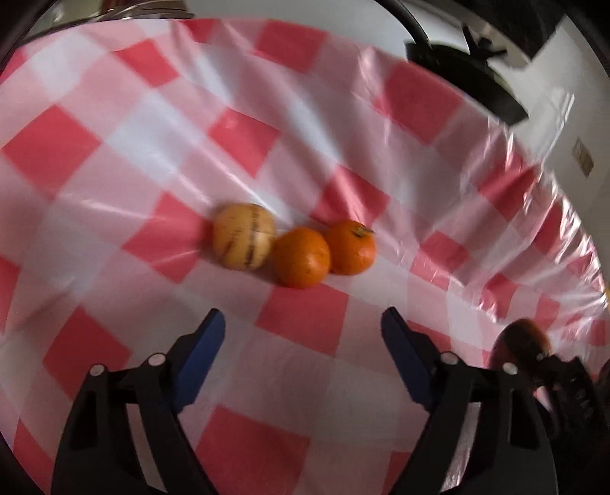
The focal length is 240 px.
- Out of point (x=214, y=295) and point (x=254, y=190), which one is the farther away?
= point (x=254, y=190)
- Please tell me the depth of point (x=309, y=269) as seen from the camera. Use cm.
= 15.2
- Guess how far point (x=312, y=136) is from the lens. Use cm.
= 17.6
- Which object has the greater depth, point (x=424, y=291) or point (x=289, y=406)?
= point (x=424, y=291)
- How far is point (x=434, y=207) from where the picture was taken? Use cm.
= 18.6
